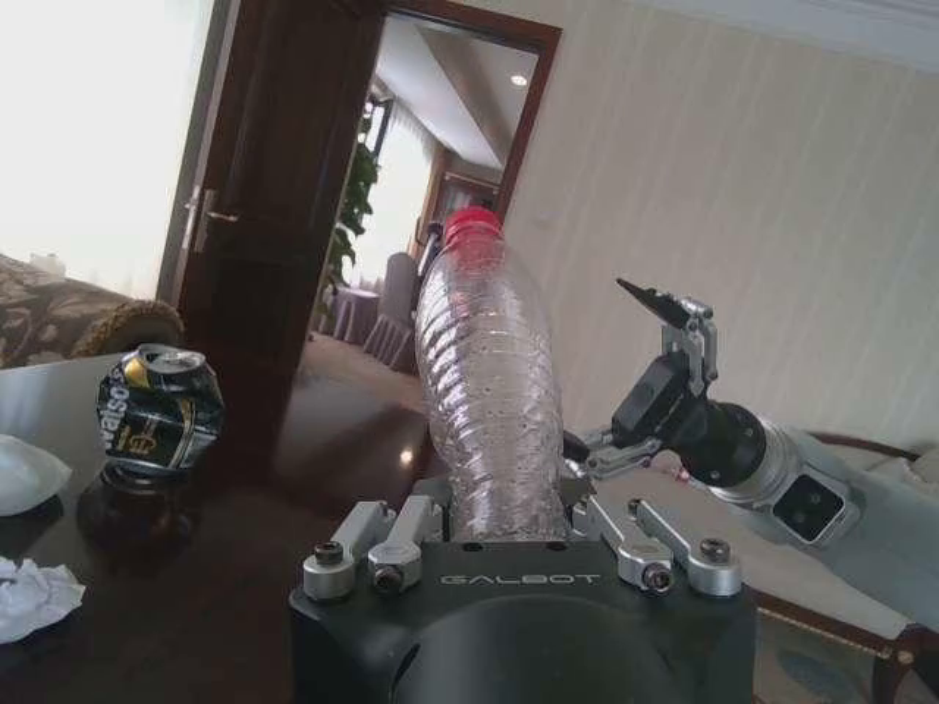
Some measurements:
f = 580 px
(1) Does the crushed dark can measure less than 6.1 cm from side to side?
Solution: no
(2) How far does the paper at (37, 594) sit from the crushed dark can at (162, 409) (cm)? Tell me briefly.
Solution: Around 19.6 cm, point to point.
